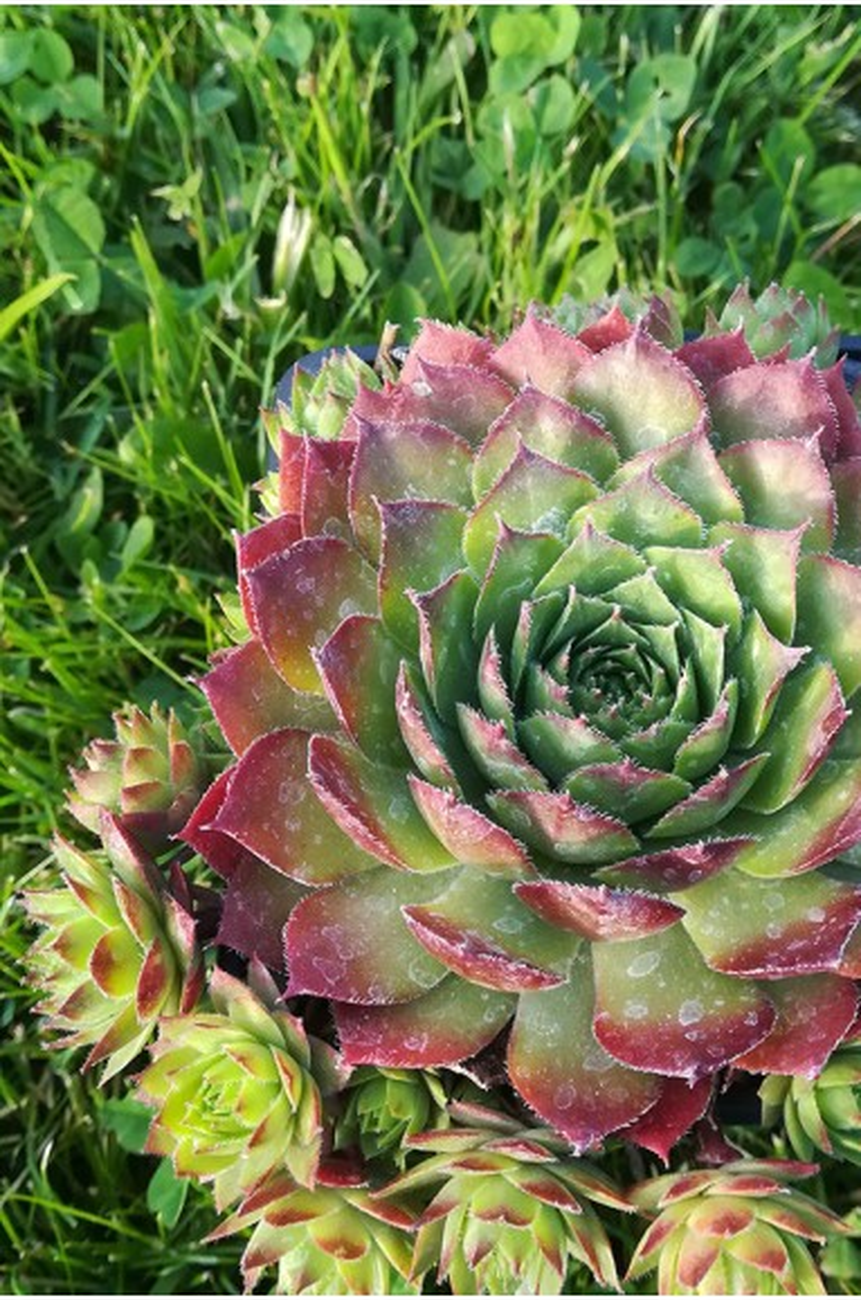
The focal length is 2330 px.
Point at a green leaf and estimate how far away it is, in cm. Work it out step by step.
Position in the image: (73, 241)
Edge pixels: (59, 190), (88, 311)
Size in the image = √((88 - 59)² + (311 - 190)²) = 124 px
Actual size ≈ 2.2 cm
Distance from the camera = focal length · actual size / size in the image = 2330 · 2.2 / 124 = 41.3 cm
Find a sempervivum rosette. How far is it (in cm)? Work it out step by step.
Position in the image: (113, 948)
Edge pixels: (109, 813), (113, 1073)
Size in the image = √((113 - 109)² + (1073 - 813)²) = 260 px
Actual size ≈ 3.1 cm
Distance from the camera = focal length · actual size / size in the image = 2330 · 3.1 / 260 = 27.8 cm
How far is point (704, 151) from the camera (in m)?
0.446
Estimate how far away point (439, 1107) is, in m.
0.278
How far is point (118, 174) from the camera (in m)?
0.429
